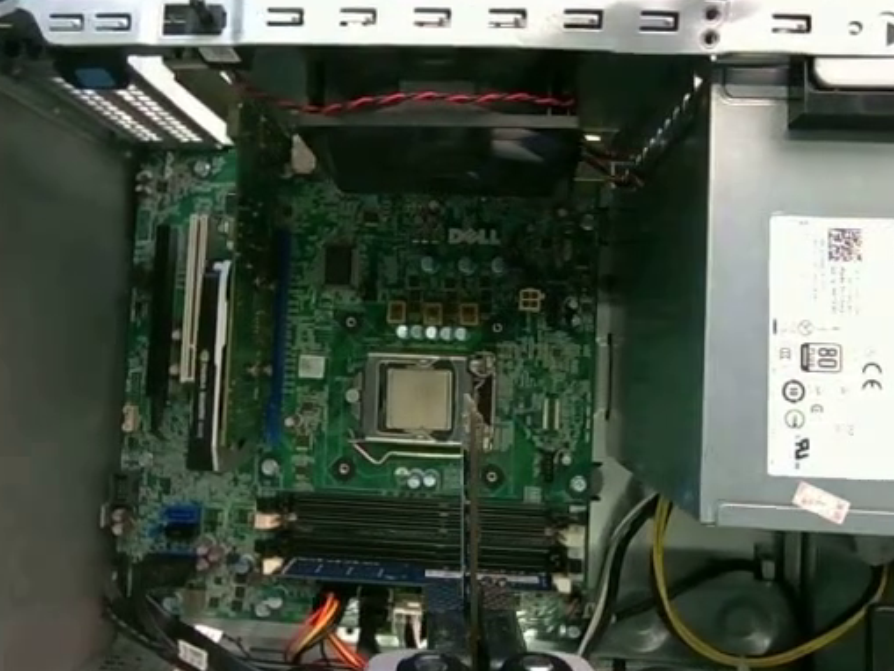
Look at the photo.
Operator: For the CPU socket at pixel (x=415, y=394) to reach the big grey metal box at pixel (x=763, y=223), which depth direction relative to the camera is needed: farther or closer?
Robot: closer
Operator: left or right: which way does the CPU socket at pixel (x=415, y=394) go to reach the big grey metal box at pixel (x=763, y=223)?
Robot: right
Operator: Is the CPU socket at pixel (x=415, y=394) narrow enough to fit in the gripper, which opens to 3 centimeters? Write 1 for yes and 0 for no.
Robot: 0
Operator: Compared with the white tag at pixel (x=840, y=273), is the CPU socket at pixel (x=415, y=394) on the right or the left in the picture?
Robot: left
